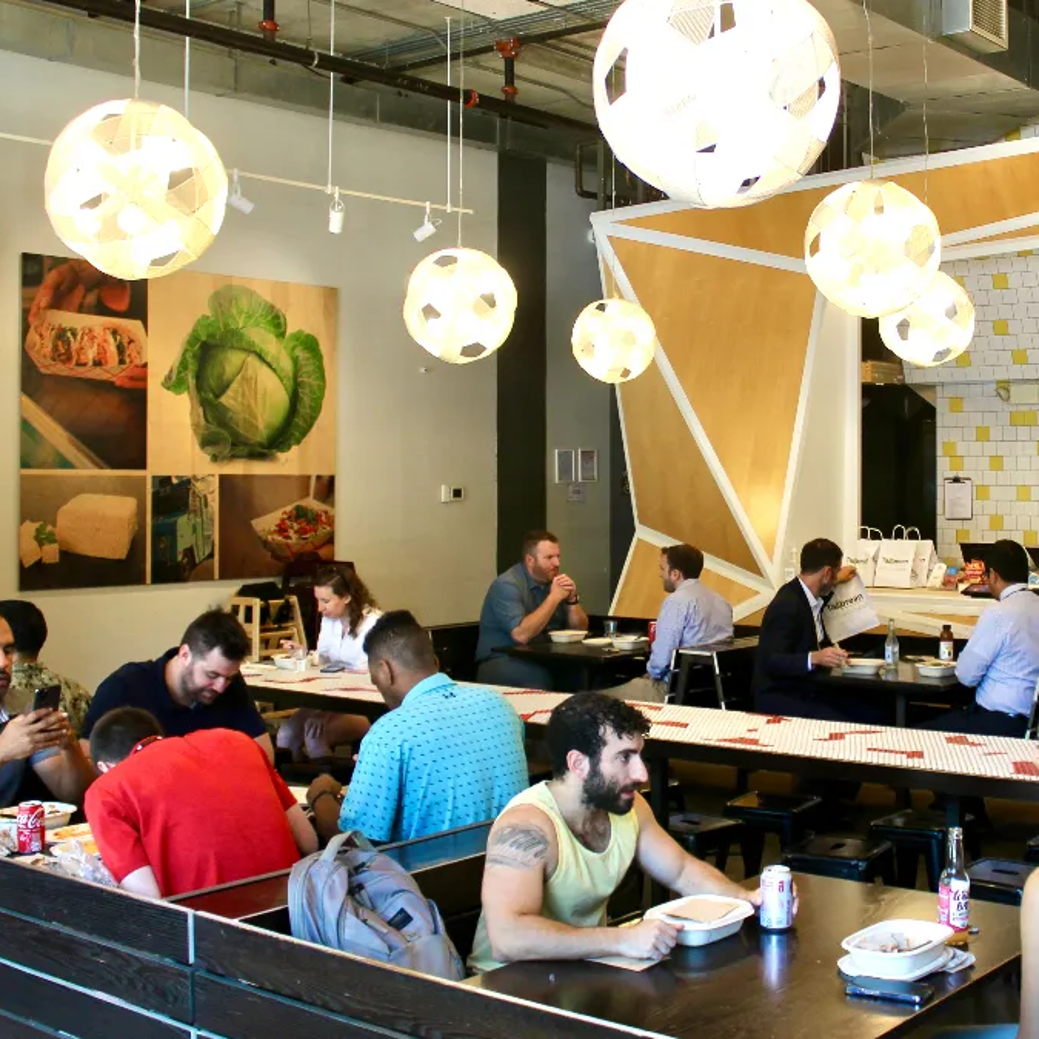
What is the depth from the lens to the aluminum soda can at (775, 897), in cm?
304.3
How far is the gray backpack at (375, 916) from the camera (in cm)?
275.6
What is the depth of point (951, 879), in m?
3.068
